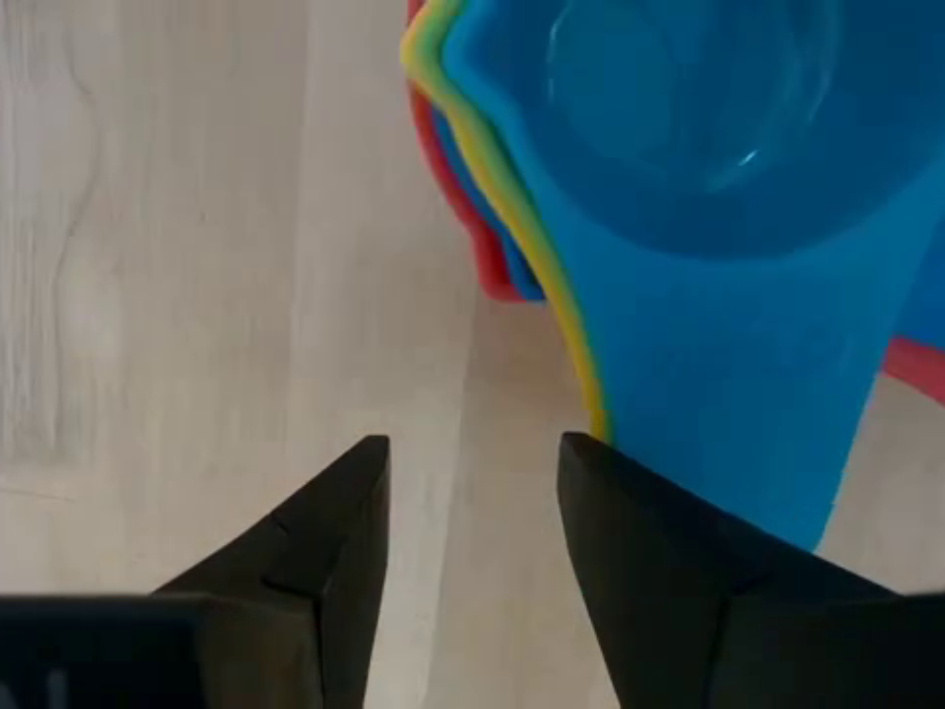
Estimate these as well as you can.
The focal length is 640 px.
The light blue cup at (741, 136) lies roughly 8 cm from the fingertips.
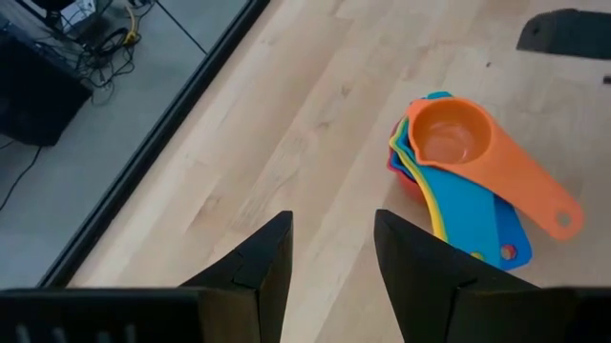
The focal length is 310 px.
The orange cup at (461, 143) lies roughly 18 cm from the fingertips.
